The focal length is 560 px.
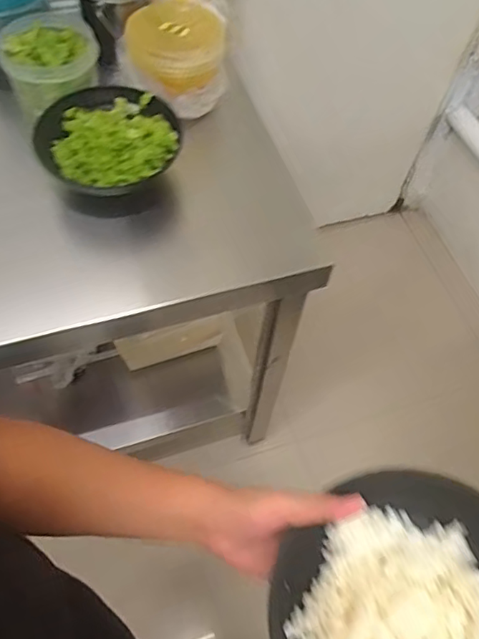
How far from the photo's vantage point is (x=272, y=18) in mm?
1074

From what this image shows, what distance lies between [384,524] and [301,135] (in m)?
1.17

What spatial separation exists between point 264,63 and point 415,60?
0.44 meters

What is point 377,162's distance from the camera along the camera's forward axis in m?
1.54

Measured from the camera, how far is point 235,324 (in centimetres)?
116.6

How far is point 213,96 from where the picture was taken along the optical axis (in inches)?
30.42

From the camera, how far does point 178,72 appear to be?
0.76 meters

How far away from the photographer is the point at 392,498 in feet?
1.38

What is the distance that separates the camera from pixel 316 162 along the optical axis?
4.931ft

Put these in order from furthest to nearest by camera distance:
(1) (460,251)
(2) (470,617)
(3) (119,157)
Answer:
(1) (460,251) > (3) (119,157) > (2) (470,617)

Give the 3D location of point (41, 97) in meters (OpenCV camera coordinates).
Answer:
(-0.263, -0.295, 0.736)

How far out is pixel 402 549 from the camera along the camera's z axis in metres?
0.41

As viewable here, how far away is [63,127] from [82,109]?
0.117 ft

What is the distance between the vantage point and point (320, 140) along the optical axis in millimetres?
1441

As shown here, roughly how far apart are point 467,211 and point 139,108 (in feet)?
3.89

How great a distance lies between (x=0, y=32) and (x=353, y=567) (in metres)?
0.78

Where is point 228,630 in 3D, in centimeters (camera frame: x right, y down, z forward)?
(-2.2, 64.7, 118.9)

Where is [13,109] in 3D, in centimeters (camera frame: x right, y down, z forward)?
(-31.8, -29.6, 78.0)

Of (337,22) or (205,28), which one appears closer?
(205,28)

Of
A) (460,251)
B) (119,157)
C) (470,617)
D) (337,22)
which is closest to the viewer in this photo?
(470,617)

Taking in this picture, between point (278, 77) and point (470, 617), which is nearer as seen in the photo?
point (470, 617)

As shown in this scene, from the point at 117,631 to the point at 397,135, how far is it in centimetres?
134.8

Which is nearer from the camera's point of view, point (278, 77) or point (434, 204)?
point (278, 77)
